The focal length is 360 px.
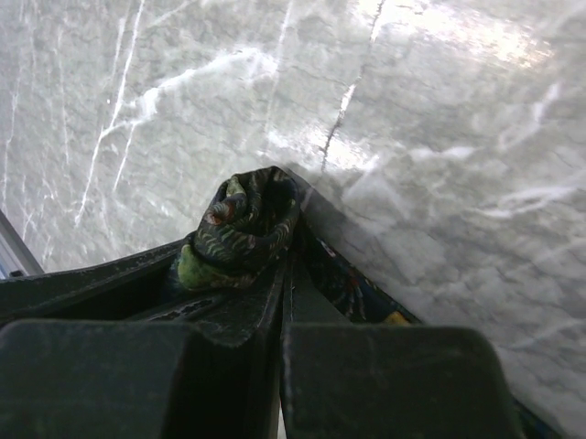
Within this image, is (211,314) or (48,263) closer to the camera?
(211,314)

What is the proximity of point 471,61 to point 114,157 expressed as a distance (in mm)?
215

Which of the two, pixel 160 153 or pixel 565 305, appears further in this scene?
pixel 160 153

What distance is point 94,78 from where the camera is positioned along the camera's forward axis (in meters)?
0.226

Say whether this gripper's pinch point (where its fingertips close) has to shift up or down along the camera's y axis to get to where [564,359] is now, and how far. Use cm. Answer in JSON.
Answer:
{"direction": "down", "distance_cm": 2.2}

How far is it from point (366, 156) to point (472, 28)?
0.155 ft

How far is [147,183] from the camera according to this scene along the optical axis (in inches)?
8.47

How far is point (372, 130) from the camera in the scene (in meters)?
0.121

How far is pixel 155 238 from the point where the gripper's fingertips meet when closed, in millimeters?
114

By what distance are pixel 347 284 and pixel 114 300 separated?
7.8cm

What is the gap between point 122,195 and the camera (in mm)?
239

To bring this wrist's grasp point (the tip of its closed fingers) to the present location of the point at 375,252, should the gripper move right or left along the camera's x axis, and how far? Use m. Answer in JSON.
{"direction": "right", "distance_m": 0.033}

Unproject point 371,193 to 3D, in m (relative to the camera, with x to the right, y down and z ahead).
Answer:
(0.025, -0.008, 0.126)

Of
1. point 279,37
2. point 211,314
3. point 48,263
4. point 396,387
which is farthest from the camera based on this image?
point 48,263

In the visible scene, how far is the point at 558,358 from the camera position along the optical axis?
0.335 feet

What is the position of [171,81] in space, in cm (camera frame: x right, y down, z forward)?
(-6.4, -6.8, 17.9)

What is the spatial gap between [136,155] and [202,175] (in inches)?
2.46

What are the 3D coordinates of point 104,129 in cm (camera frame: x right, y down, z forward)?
(-12.7, -5.7, 23.3)

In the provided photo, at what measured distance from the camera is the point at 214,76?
160 mm

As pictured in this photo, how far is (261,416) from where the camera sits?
71 millimetres

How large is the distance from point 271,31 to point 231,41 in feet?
0.073

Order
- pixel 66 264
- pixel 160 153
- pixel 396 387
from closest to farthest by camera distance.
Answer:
pixel 396 387
pixel 160 153
pixel 66 264

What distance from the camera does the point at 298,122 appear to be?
138mm

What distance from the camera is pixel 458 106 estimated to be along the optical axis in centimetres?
10.3

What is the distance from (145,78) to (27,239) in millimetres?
322

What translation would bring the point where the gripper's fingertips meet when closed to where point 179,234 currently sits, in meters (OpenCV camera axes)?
(-0.064, -0.009, 0.057)

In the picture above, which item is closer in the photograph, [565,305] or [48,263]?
[565,305]
